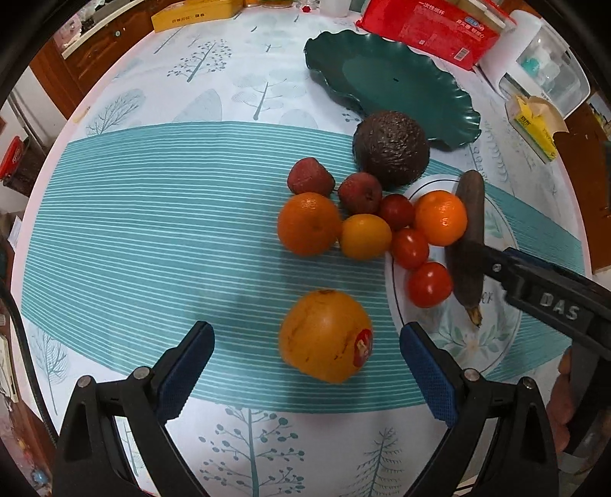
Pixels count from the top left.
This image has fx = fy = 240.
(1) Find the depth of point x=474, y=290.
Solution: about 14.8cm
(2) Given 32cm, is the dark avocado at x=392, y=148 nearer the camera than that?
Solution: yes
(3) Let me know the depth of the red sticker at x=362, y=347.
Solution: about 10.6cm
(4) Quick one: depth of point x=332, y=273?
Solution: about 16.2cm
(5) Tell me if point x=421, y=112 is nearer to the camera than 8cm.
Solution: no
